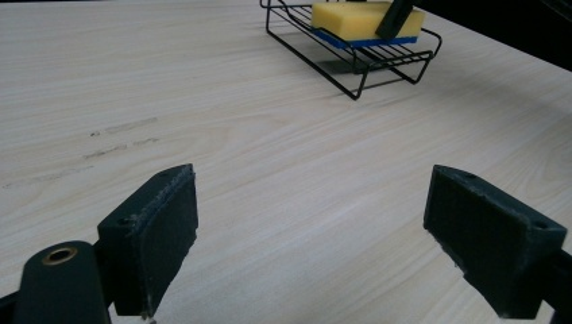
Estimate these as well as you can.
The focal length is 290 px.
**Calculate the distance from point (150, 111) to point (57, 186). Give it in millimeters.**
96 millimeters

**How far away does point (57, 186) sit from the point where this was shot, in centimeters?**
18.9 centimeters

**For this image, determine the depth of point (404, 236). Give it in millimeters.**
200 millimeters

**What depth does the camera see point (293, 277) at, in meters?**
0.169 meters

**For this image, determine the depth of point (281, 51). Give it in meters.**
0.381 meters

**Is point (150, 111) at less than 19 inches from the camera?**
Yes

